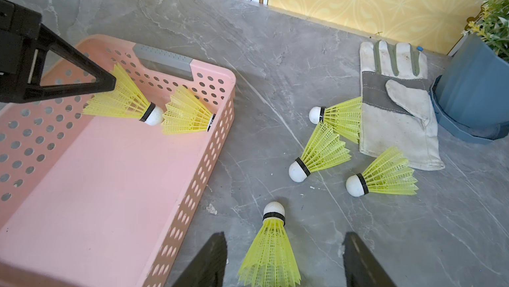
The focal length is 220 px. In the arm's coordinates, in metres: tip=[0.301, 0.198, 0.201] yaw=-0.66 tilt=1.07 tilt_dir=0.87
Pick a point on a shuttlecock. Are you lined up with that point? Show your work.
Shuttlecock: at (386, 176)
Where the gripper would land if lowered straight down: (268, 268)
Offset right in the image ~ 0.146 m
Offset up in the image ~ 0.093 m
Image right, in the arm's axes = (cos(yaw), sin(yaw)) = (cos(-0.66), sin(-0.66)) = (0.790, -0.613)
Image up, in the arm's axes = (-sin(yaw), cos(yaw)) = (0.613, 0.790)
Move = offset right * image right + offset up * image up = 0.146 * (0.790, -0.613) + 0.093 * (0.613, 0.790) = (0.172, -0.016) m
Target = tip + move = (0.301, 0.198) + (0.172, -0.016) = (0.473, 0.182) m
Distance to move = sqrt(0.172**2 + (-0.016)**2) = 0.173 m
Lined up (within 0.02 m)? 0.173 >= 0.02, so no
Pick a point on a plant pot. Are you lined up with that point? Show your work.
Plant pot: at (486, 94)
Where the gripper would land if lowered straight down: (268, 268)
Offset right in the image ~ 0.301 m
Offset up in the image ~ 0.198 m
Image right, in the arm's axes = (cos(yaw), sin(yaw)) = (cos(-0.66), sin(-0.66)) = (0.790, -0.613)
Image up, in the arm's axes = (-sin(yaw), cos(yaw)) = (0.613, 0.790)
Move = offset right * image right + offset up * image up = 0.301 * (0.790, -0.613) + 0.198 * (0.613, 0.790) = (0.359, -0.028) m
Target = tip + move = (0.301, 0.198) + (0.359, -0.028) = (0.660, 0.170) m
Distance to move = sqrt(0.359**2 + (-0.028)**2) = 0.360 m
Lined up (within 0.02 m)? 0.360 >= 0.02, so no
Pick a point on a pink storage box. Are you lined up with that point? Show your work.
Pink storage box: at (78, 190)
Where the gripper would land if lowered straight down: (268, 268)
Offset right in the image ~ -0.240 m
Offset up in the image ~ 0.072 m
Image right, in the arm's axes = (cos(yaw), sin(yaw)) = (cos(-0.66), sin(-0.66)) = (0.790, -0.613)
Image up, in the arm's axes = (-sin(yaw), cos(yaw)) = (0.613, 0.790)
Move = offset right * image right + offset up * image up = -0.240 * (0.790, -0.613) + 0.072 * (0.613, 0.790) = (-0.145, 0.204) m
Target = tip + move = (0.301, 0.198) + (-0.145, 0.204) = (0.156, 0.402) m
Distance to move = sqrt((-0.145)**2 + 0.204**2) = 0.250 m
Lined up (within 0.02 m)? 0.250 >= 0.02, so no
